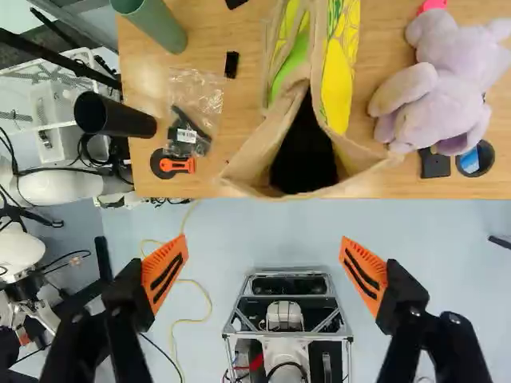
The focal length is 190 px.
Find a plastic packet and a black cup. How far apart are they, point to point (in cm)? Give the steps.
Plastic packet: pixel (196, 92), depth ≈ 50.7 cm
Black cup: pixel (100, 115), depth ≈ 44.3 cm
Difference in the image plane ≈ 22.4 cm
Depth difference = 50.7 - 44.3 = 6.4 cm
Straight-line distance = sqrt(difference in the image plane^2 + depth difference^2) = sqrt(22.4^2 + 6.4^2) = 23.3 cm
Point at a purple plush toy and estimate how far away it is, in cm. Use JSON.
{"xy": [429, 104], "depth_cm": 30.4}
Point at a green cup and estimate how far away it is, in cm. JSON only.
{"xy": [152, 16], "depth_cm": 36.7}
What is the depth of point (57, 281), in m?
1.574
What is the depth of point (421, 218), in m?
1.126
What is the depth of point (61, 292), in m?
1.603
